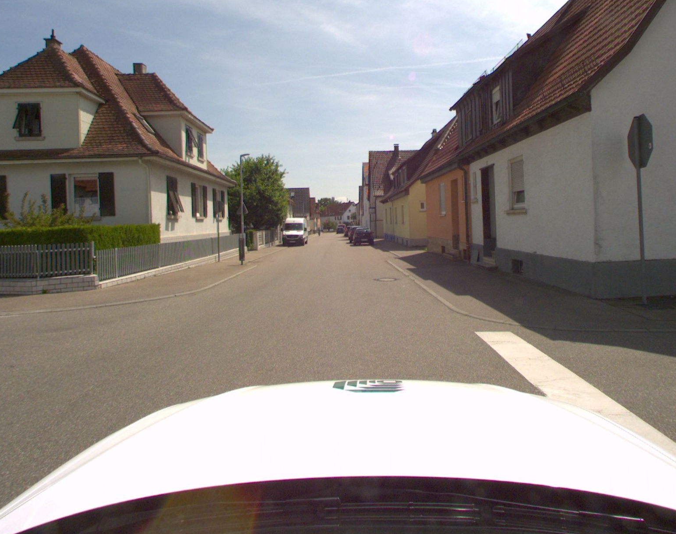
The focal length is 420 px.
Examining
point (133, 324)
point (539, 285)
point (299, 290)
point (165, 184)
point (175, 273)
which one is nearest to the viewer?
point (133, 324)

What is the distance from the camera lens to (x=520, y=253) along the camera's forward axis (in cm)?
1081

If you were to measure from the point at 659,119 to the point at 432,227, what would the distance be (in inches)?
532

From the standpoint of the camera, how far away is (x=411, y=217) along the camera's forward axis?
27631mm

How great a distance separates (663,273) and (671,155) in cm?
220

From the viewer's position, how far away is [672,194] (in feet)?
24.6

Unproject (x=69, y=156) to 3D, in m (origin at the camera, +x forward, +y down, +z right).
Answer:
(15.99, -4.11, -9.93)

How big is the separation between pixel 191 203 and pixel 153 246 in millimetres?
6525

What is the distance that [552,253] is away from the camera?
917 cm

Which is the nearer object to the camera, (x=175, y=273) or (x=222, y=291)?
(x=222, y=291)

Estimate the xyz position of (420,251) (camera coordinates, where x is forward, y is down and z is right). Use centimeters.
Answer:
(2245, -88, 446)

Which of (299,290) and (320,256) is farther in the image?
(320,256)

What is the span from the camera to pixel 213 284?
41.0 ft

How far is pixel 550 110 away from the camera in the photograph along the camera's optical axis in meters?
7.95

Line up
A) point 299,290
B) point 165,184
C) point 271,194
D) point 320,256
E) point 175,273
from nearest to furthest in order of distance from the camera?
point 299,290
point 175,273
point 165,184
point 320,256
point 271,194

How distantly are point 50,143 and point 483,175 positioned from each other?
16.2m

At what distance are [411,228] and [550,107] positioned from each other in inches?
782

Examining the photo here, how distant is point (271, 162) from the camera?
130ft

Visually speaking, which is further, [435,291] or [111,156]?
[111,156]

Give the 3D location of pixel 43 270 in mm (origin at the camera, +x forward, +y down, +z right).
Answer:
(11567, 45, -7615)

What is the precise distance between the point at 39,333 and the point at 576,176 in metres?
9.71

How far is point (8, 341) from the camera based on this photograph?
21.4ft

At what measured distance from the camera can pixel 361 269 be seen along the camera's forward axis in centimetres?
1532
